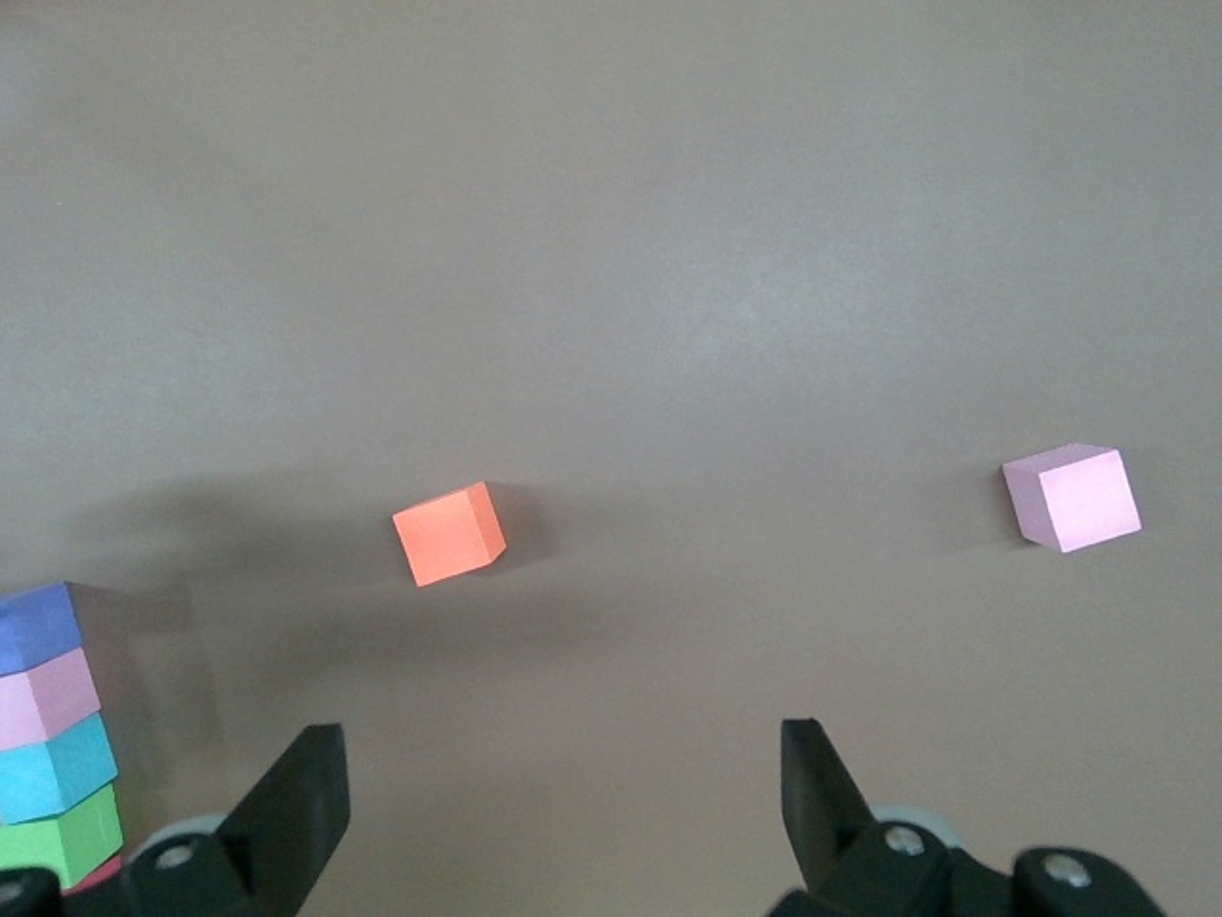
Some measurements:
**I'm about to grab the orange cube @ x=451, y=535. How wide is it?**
I'd say 73 mm.

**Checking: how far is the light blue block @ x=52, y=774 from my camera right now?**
Depth: 604 mm.

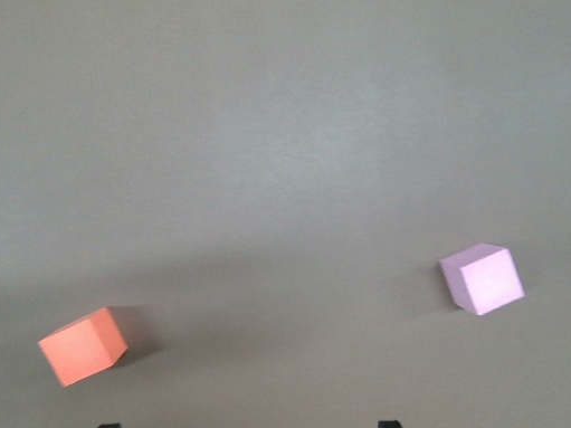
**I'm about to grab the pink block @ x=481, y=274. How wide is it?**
I'd say 76 mm.

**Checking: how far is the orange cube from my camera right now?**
Depth: 475 mm.

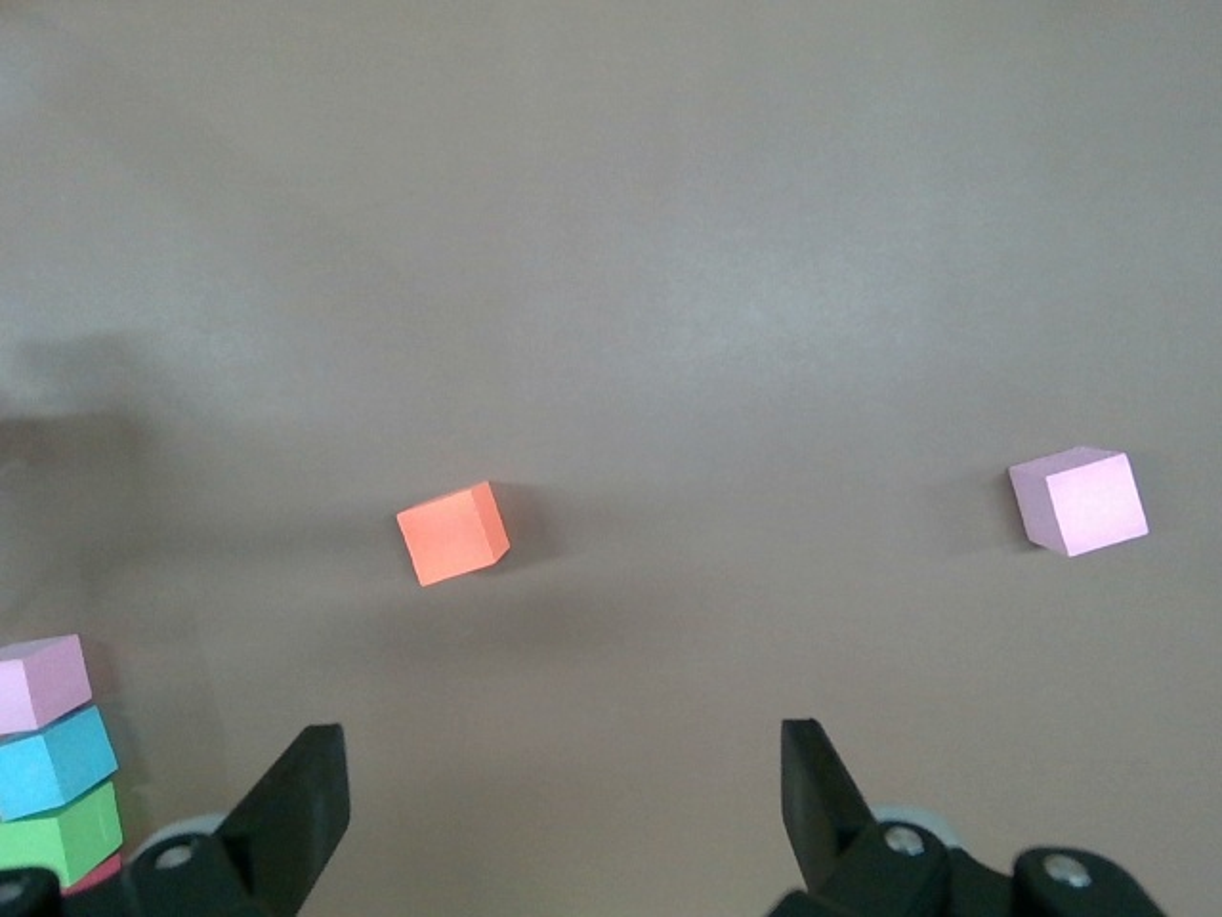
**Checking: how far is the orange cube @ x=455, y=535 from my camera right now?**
Depth: 558 mm.

